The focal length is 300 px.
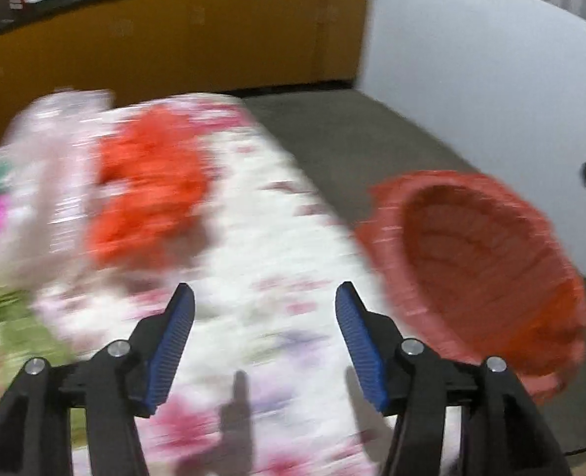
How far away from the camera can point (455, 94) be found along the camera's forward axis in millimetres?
1326

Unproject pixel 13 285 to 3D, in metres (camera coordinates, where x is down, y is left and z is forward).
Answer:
(0.046, 0.229, 0.168)

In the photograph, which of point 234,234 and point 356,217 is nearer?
point 234,234

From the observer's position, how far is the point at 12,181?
159mm

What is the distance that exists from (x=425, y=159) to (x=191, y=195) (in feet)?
4.682

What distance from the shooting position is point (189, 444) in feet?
0.428

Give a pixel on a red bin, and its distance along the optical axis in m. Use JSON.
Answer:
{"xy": [480, 259], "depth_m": 0.381}

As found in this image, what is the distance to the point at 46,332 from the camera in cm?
15.5

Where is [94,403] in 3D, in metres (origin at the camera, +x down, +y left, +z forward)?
(0.039, 0.043, 0.050)

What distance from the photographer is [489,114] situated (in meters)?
1.183

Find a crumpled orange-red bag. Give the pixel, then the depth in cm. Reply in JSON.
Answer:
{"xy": [150, 195], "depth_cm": 18.2}

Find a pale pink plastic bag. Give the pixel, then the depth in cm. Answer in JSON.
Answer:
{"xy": [46, 150], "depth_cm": 17.9}

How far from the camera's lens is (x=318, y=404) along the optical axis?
0.155m

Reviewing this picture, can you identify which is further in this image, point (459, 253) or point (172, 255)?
point (459, 253)

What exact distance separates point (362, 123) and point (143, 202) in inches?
63.72

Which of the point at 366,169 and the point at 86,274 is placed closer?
the point at 86,274

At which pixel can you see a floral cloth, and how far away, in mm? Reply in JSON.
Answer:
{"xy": [268, 239], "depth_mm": 241}

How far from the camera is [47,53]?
0.901 m

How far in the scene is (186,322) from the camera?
3.99 inches

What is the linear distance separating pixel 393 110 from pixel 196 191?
188.5 centimetres

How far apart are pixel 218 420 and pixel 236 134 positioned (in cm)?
31.8
